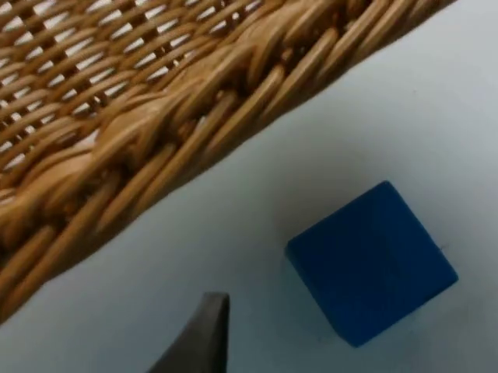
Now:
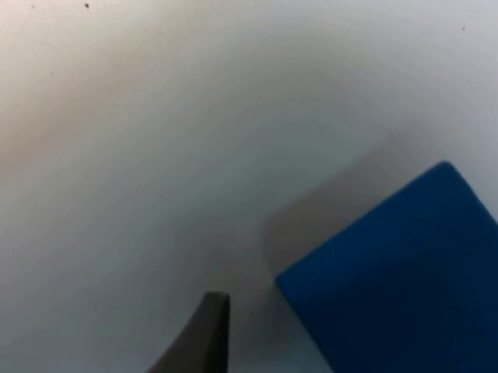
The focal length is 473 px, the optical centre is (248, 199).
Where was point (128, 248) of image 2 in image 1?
[184, 229]
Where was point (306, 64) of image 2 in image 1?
[312, 106]
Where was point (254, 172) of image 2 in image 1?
[272, 180]
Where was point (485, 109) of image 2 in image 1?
[434, 143]
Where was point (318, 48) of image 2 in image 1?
[320, 95]
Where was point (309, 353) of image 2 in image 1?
[305, 304]
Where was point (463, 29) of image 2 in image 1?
[423, 85]
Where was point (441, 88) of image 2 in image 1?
[404, 127]
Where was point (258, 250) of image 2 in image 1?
[273, 234]
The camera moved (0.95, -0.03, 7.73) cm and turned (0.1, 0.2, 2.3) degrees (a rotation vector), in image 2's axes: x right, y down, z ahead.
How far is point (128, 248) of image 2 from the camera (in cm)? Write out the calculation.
In image 1: (184, 229)
Lens distortion: small
Without the rotation = (184, 229) rotated by (-0.1, -0.2, -2.3) degrees = (184, 232)
Disparity in x = 184 - 128 = 56 px
Pixels from centre = 184 - 248 = -64 px
Depth = (focal length * move right - pixels from centre * move ahead) / disparity = (473 * 0.95 - (-64) * 7.73) / 56 = (449.35 - (-494.72)) / 56 = 944.07 / 56 = 16.9 cm
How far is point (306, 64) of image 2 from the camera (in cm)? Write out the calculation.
In image 1: (312, 106)
Lens distortion: small
Without the rotation = (312, 106) rotated by (-0.1, -0.2, -2.3) degrees = (307, 104)
Disparity in y = 104 - 64 = 40 px
Pixels from centre = 104 - 199 = -95 px
Depth = (focal length * move down - pixels from centre * move ahead) / disparity = (473 * (-0.03) - (-95) * 7.73) / 40 = (-14.19 - (-734.35)) / 40 = 720.16 / 40 = 18.0 cm
